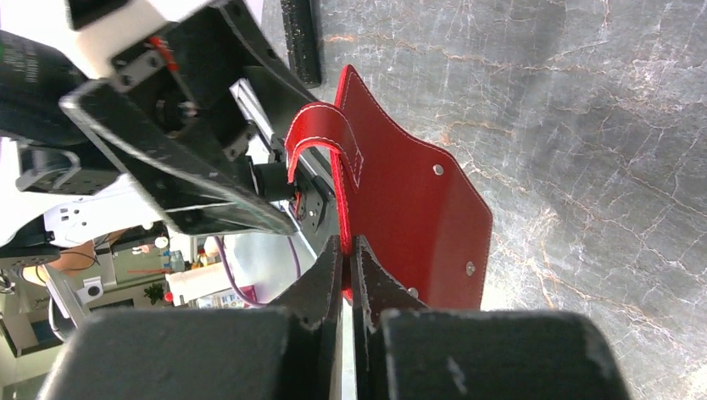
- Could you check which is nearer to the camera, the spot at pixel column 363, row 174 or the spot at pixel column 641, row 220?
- the spot at pixel column 363, row 174
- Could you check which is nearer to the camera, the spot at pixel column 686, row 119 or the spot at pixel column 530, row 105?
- the spot at pixel column 686, row 119
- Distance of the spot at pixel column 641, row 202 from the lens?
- 219 mm
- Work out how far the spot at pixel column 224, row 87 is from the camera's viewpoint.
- 242 mm
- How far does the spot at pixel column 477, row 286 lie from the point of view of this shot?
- 215 mm
